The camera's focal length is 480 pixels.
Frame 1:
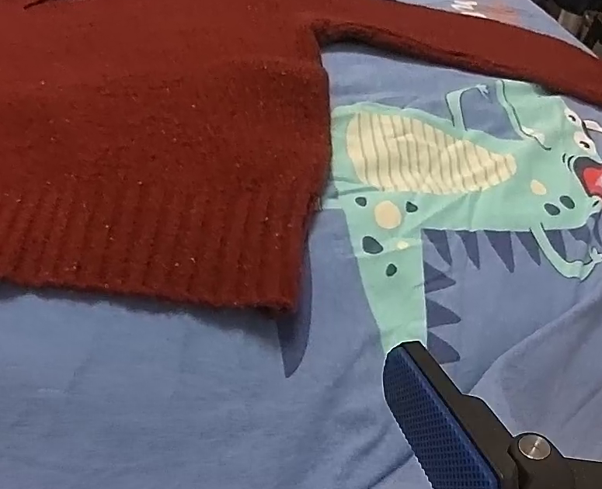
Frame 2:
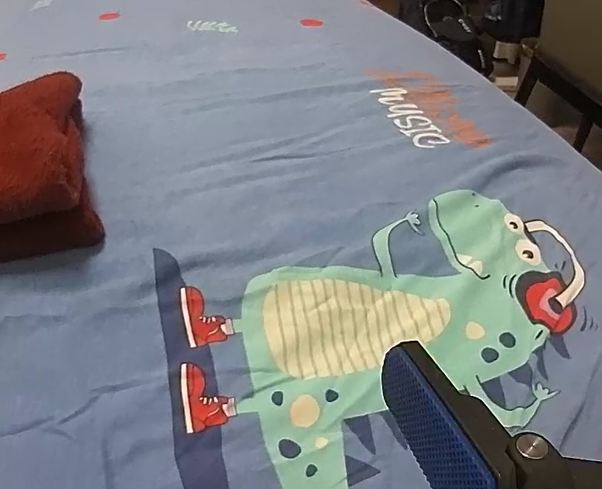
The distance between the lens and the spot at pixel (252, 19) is 81.2 cm.
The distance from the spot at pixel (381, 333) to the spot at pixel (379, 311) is 1.9 cm.
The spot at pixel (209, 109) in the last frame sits 54.8 cm from the camera.
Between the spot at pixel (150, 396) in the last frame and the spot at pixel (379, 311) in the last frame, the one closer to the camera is the spot at pixel (150, 396) in the last frame.
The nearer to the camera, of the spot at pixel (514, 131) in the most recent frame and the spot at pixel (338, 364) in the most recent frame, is the spot at pixel (338, 364) in the most recent frame.
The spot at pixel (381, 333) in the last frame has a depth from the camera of 33.9 cm.
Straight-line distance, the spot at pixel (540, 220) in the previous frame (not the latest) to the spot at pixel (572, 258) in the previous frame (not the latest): 3.8 cm.
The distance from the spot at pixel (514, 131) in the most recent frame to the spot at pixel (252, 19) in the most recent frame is 51.1 cm.
